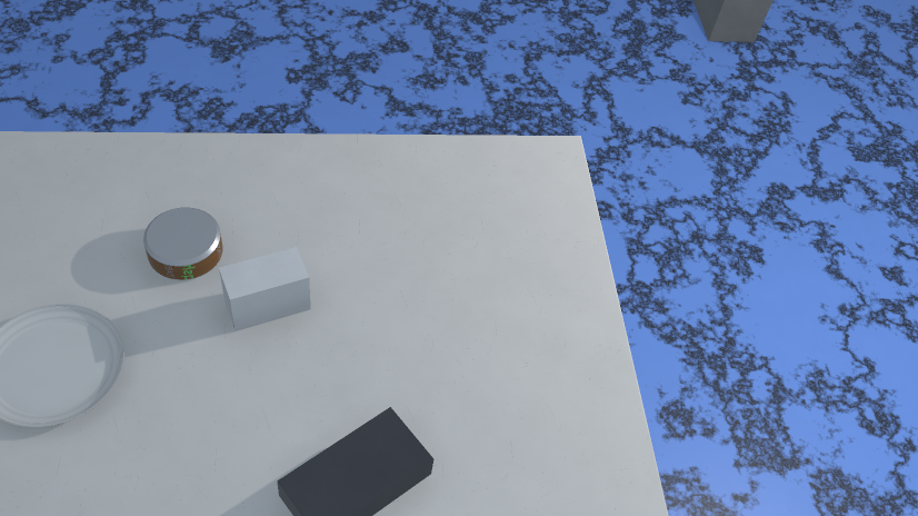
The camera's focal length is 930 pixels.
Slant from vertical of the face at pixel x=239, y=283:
90°
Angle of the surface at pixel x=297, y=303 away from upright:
0°
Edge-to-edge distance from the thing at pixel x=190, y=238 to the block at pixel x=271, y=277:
4 cm
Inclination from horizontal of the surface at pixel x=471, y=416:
0°
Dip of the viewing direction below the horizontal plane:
52°
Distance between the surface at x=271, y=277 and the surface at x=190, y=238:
12 cm
